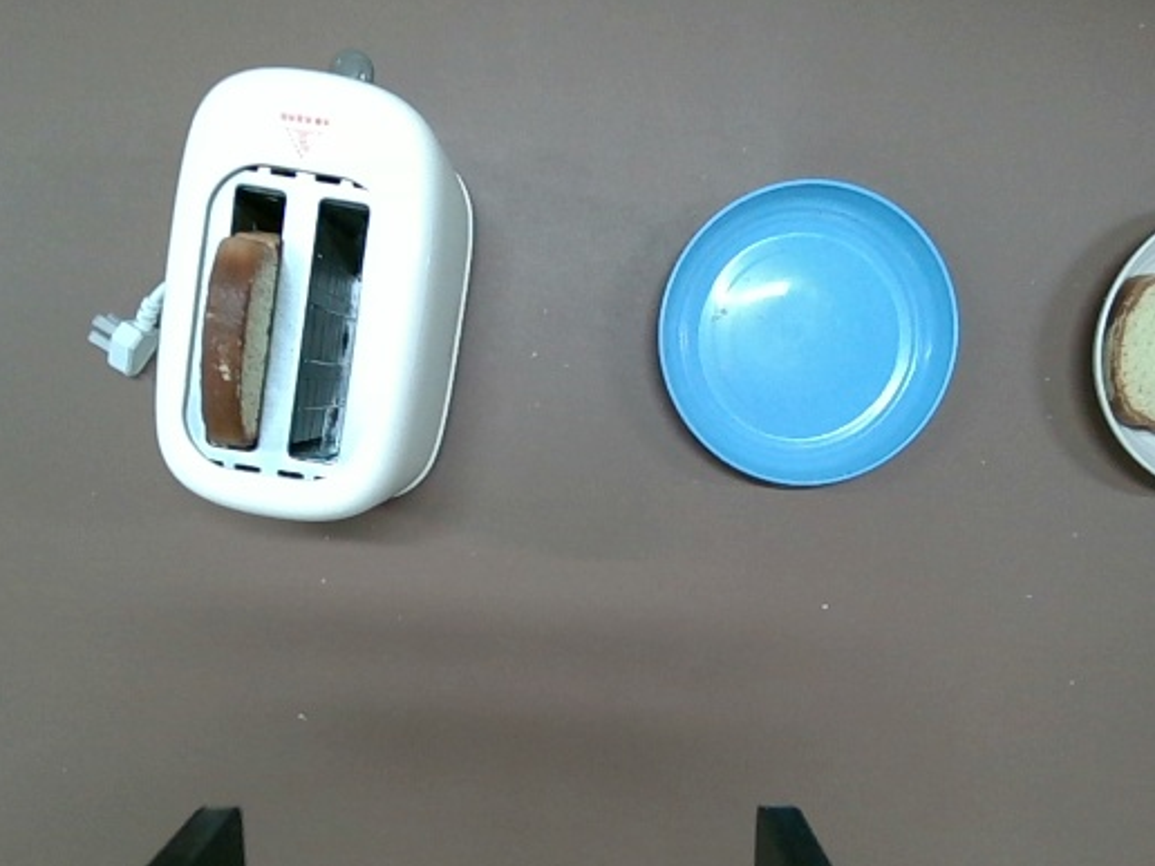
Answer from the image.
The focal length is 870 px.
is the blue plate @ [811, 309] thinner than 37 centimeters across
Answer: Yep.
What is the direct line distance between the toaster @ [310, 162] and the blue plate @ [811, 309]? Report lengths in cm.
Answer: 33.6
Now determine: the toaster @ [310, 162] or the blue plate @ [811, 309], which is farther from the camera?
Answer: blue plate
